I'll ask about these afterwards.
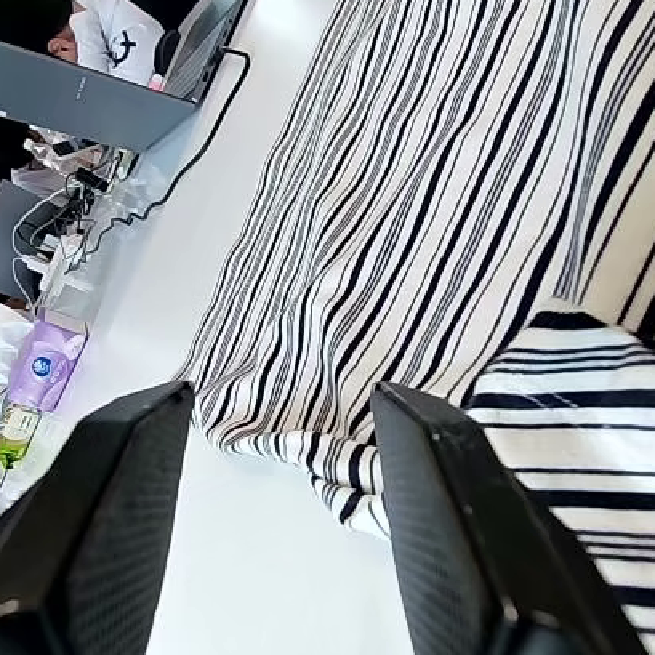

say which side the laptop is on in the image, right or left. left
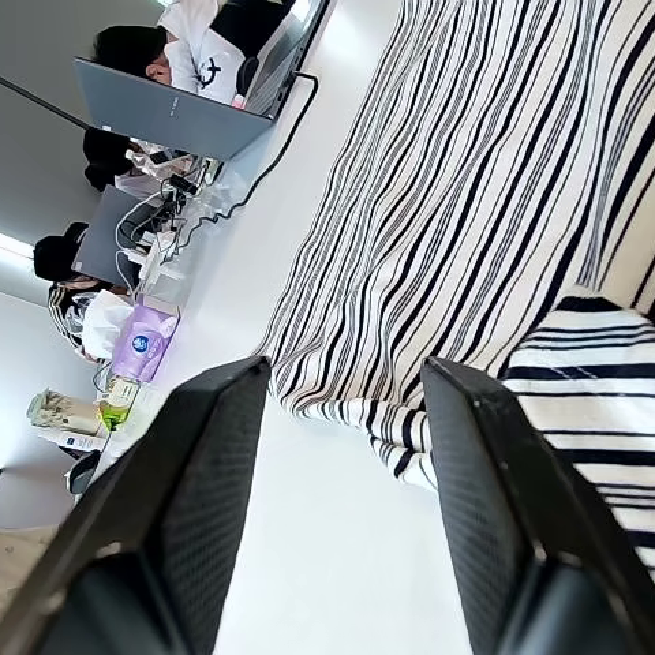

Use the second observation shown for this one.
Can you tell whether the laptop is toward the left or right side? left
